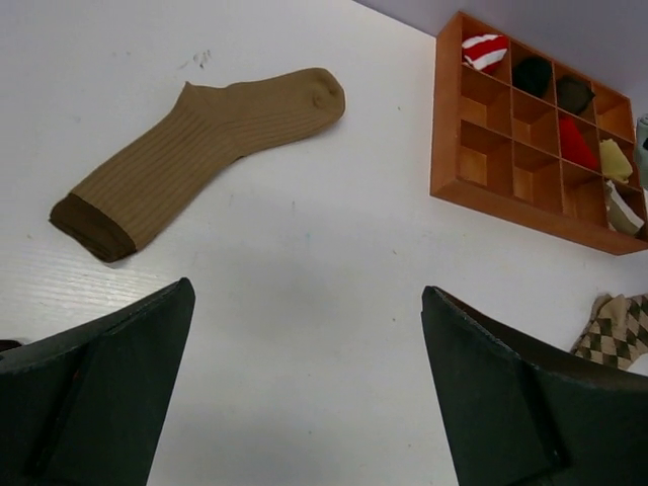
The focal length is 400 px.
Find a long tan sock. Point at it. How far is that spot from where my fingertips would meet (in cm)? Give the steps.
Where the fingertips would meet: at (306, 292), depth ≈ 14.9 cm
Long tan sock: at (134, 194), depth ≈ 35.1 cm
Ahead = object depth - fingertip depth = 35.1 - 14.9 = 20.2 cm
Right of the fingertips ≈ -16.2 cm
Down from the fingertips ≈ -6.3 cm
Total distance = sqrt(ahead^2 + right^2 + down^2) = sqrt(20.2^2 + (-16.2)^2 + (-6.3)^2) = 26.6 cm
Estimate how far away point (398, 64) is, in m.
0.530
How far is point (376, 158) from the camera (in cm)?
47.5
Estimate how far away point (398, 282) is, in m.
0.442
